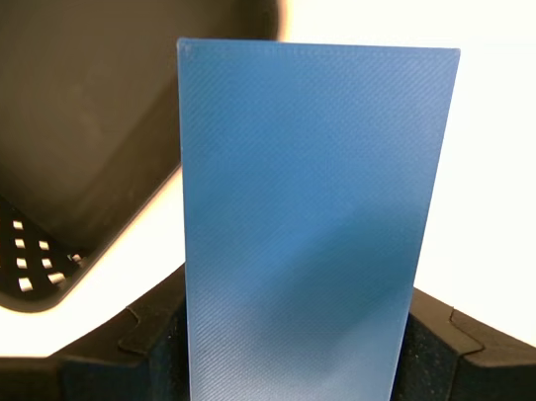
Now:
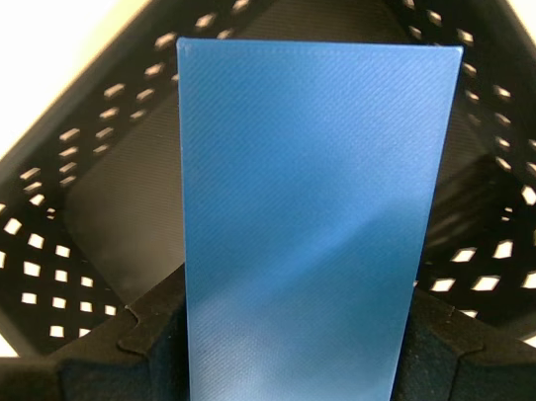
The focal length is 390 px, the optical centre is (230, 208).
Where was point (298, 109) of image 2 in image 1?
moved
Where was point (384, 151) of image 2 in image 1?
moved
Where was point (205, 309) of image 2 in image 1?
moved
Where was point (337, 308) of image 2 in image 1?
moved
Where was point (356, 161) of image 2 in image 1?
moved
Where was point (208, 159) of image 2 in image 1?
moved
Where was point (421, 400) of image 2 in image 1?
on the gripper
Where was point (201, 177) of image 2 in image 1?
moved
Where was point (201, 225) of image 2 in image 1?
moved
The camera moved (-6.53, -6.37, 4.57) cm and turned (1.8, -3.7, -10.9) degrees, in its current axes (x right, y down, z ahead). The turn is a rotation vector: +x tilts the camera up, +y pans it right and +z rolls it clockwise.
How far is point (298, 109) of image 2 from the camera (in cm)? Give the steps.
Same point in image 1: it moved, so can't triangulate
Depth ≈ 6.0 cm
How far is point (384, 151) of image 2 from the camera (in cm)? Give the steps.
Same point in image 1: it moved, so can't triangulate
Depth ≈ 6.1 cm
